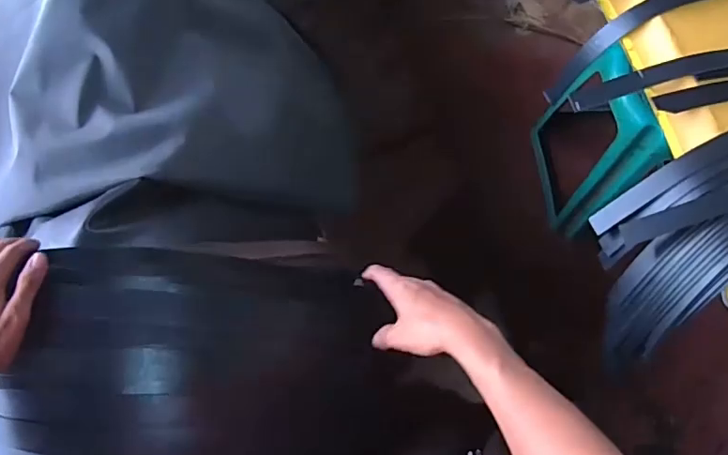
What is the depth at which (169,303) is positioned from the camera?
59.7 cm

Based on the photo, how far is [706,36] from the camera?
65.8cm

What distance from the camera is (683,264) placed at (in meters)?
0.629

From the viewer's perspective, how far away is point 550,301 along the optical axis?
4.201ft

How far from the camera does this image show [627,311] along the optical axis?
68.5cm

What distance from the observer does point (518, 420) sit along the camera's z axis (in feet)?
1.363

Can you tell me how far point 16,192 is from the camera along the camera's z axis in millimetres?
653

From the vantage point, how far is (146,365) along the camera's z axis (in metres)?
0.574

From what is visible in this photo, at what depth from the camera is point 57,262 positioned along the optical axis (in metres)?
0.523
